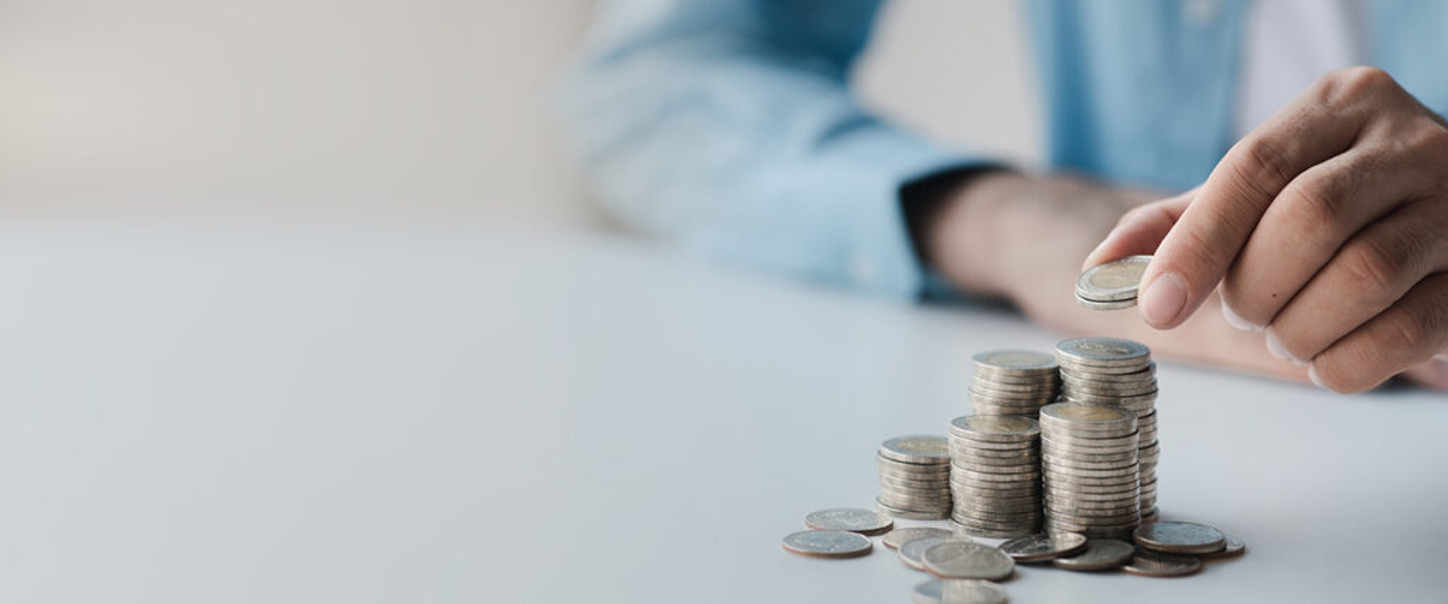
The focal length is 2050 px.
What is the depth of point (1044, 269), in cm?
85.6
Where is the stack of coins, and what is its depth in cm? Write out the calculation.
Pixel: (1122, 389)
Edges: (1089, 338), (1155, 517)
Apparent size = sqrt((1155 - 1089)^2 + (517 - 338)^2) = 191 px
Physical size: about 5.4 cm
Depth = focal length * physical size / apparent size = 2050 * 5.4 / 191 = 58.0 cm
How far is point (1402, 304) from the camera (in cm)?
57.1
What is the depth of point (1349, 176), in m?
0.562
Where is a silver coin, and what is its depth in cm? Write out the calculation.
Pixel: (1089, 417)
Edges: (1041, 413), (1136, 422)
Apparent size = sqrt((1136 - 1041)^2 + (422 - 413)^2) = 95 px
Physical size: about 2.6 cm
Depth = focal length * physical size / apparent size = 2050 * 2.6 / 95 = 56.1 cm
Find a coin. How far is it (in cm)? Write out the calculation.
Pixel: (1180, 538)
Edges: (1133, 535), (1225, 541)
Apparent size = sqrt((1225 - 1133)^2 + (541 - 535)^2) = 92 px
Physical size: about 2.5 cm
Depth = focal length * physical size / apparent size = 2050 * 2.5 / 92 = 55.7 cm
